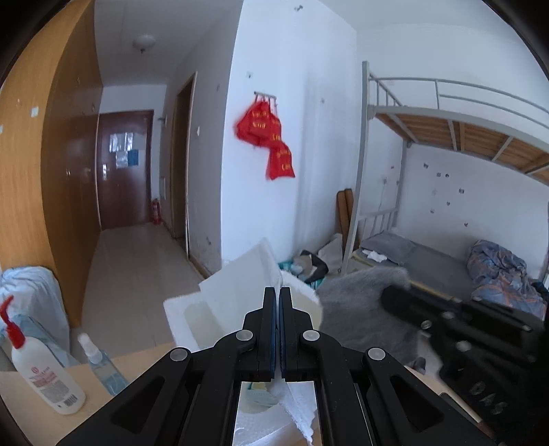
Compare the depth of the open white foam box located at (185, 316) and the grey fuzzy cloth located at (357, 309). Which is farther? The open white foam box.
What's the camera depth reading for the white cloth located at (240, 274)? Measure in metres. 0.16m.
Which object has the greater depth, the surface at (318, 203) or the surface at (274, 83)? The surface at (318, 203).
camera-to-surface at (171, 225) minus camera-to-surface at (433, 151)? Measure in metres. 1.17m.
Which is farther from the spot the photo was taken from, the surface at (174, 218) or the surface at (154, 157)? The surface at (154, 157).
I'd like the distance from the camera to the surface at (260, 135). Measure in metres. 1.28m.
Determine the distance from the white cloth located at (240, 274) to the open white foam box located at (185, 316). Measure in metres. 0.10m.
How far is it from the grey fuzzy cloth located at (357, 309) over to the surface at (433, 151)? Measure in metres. 2.22m.
